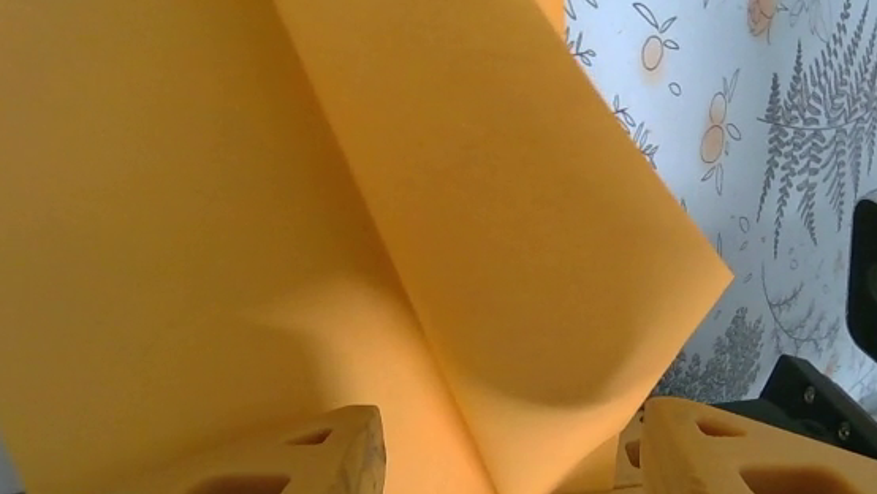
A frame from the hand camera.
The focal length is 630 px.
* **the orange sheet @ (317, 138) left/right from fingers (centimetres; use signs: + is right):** -2.8
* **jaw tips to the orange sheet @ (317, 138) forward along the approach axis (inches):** 0.6
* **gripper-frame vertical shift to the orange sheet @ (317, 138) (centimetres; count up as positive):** 4.1
